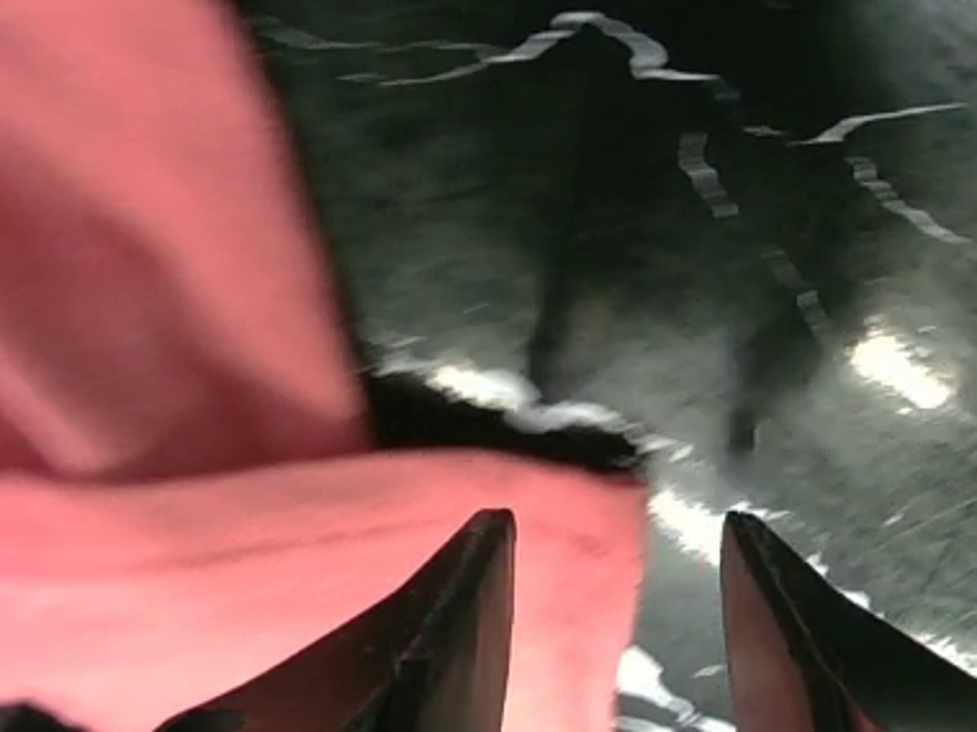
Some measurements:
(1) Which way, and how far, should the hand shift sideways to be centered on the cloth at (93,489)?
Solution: left by 7.4 centimetres
